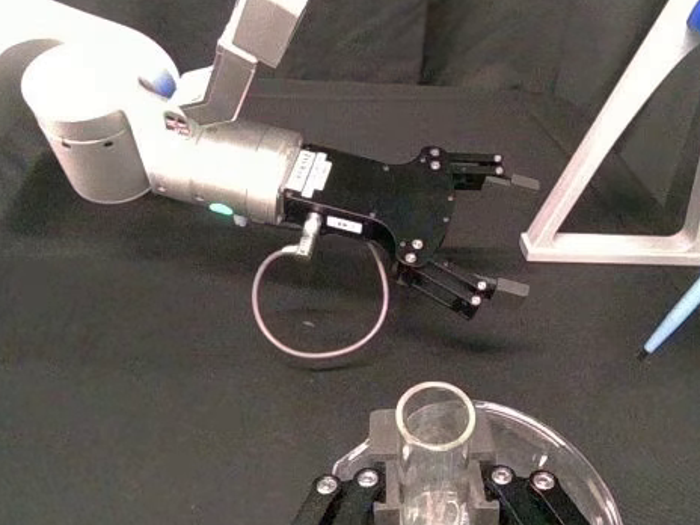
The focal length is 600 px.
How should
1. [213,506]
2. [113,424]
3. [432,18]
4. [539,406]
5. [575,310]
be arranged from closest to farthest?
[213,506] → [113,424] → [539,406] → [575,310] → [432,18]

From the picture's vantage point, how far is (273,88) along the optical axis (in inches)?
28.49

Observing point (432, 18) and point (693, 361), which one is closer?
point (693, 361)

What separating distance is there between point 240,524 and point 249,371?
0.324 feet

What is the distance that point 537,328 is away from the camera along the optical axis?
17.12 inches

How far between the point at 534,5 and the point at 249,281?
51.6 centimetres

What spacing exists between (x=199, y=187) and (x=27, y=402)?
0.163 metres

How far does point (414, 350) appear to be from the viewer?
40.9 cm

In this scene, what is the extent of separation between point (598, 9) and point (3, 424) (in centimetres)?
73.2

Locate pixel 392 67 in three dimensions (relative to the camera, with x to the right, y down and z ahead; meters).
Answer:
(0.055, -0.250, 0.747)

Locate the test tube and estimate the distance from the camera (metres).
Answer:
(435, 421), 0.152 metres

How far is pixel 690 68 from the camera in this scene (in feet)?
2.363

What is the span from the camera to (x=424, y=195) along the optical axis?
349 mm

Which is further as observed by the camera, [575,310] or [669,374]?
[575,310]

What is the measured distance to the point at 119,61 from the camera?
1.122 ft

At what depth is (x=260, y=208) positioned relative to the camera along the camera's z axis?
34.7 cm

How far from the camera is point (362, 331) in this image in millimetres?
418

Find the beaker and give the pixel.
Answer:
(584, 482)

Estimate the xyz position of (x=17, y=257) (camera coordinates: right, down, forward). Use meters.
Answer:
(-0.249, -0.004, 0.458)
